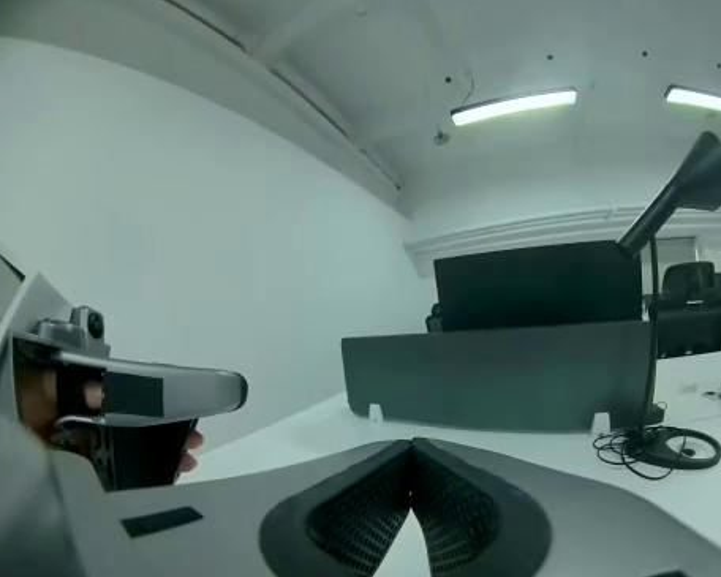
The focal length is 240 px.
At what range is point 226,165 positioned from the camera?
1455 millimetres

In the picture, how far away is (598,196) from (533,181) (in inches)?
35.53

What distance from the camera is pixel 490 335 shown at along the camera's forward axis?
0.465 metres

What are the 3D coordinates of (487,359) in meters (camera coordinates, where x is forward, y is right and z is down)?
(0.466, 0.282, 0.158)

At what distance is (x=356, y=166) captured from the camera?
289.1 centimetres

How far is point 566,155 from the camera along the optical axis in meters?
2.323

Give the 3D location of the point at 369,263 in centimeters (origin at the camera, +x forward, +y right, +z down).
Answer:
(262.4, 9.0, -27.6)

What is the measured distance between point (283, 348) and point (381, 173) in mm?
2929

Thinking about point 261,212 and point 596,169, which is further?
point 596,169

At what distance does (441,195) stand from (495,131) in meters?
1.202

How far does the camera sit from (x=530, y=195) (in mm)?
2652

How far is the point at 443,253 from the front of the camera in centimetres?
350.1

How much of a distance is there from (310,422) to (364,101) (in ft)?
10.381

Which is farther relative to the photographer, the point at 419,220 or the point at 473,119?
the point at 419,220

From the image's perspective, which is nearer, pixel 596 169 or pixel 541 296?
pixel 541 296

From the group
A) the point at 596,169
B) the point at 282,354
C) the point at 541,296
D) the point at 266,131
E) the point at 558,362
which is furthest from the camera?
the point at 596,169

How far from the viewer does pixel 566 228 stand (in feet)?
7.619

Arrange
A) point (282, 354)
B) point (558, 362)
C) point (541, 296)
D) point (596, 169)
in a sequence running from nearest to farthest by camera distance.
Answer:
point (558, 362) → point (541, 296) → point (282, 354) → point (596, 169)

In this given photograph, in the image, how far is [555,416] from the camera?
0.362m

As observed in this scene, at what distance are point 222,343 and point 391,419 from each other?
1078 mm

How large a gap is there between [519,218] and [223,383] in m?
3.318

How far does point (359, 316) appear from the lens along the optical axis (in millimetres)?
2319

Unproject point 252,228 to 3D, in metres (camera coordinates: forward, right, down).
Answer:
(1.565, -0.713, -0.397)
